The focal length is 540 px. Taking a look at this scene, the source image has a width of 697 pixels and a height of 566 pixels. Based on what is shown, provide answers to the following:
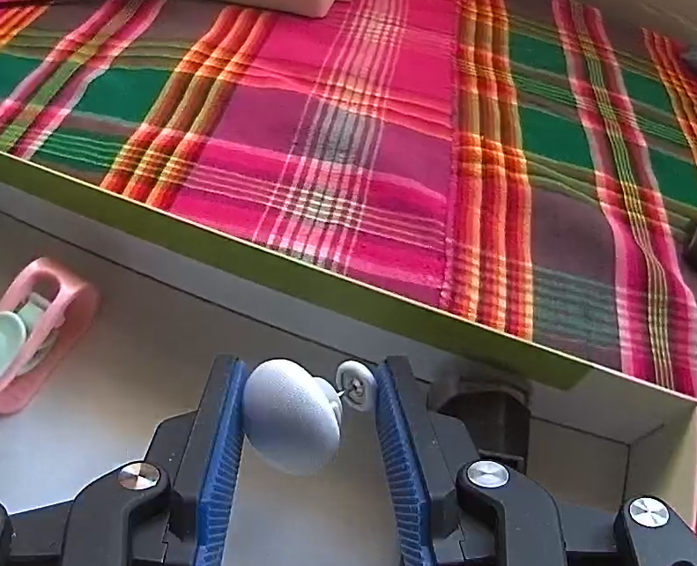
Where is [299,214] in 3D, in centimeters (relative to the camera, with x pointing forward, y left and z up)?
(18.3, 1.7, 2.3)

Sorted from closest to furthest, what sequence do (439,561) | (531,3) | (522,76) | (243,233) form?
(439,561)
(243,233)
(522,76)
(531,3)

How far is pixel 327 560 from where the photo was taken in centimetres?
12.4

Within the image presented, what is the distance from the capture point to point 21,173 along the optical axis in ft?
0.455

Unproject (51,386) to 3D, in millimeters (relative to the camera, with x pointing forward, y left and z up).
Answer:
(136, 83, -31)

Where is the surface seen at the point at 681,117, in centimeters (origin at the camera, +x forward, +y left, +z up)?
(26.8, -20.1, 9.2)

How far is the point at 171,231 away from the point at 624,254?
0.165 metres

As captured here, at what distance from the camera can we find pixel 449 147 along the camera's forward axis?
8.50 inches

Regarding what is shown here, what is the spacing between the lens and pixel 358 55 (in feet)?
0.801

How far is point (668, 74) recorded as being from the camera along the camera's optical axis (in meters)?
0.297

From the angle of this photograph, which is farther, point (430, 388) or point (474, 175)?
point (474, 175)

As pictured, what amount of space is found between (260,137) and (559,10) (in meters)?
0.251

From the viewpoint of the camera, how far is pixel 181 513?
73mm

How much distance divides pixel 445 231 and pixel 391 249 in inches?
0.88

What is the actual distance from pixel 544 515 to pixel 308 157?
0.157 metres

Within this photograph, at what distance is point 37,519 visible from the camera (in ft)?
0.227

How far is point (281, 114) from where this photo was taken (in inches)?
8.18

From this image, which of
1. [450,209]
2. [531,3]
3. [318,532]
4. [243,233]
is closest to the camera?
[318,532]

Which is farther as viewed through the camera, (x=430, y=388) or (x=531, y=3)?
(x=531, y=3)

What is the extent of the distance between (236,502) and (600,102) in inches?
10.18

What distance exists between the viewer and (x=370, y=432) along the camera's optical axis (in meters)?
0.143

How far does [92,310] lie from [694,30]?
456 millimetres

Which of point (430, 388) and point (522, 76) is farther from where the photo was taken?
point (522, 76)
